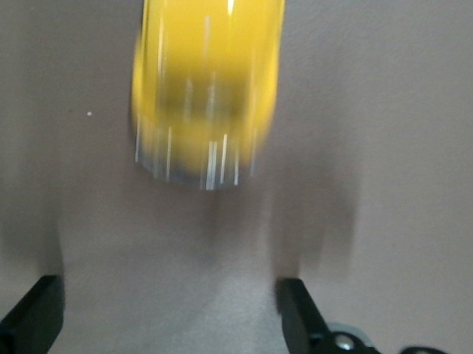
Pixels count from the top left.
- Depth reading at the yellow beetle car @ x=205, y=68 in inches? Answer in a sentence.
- It's 4.6 inches away.
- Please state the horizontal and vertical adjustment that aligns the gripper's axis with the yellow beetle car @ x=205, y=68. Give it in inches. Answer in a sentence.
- Jog 0.5 inches right and 3.5 inches up.
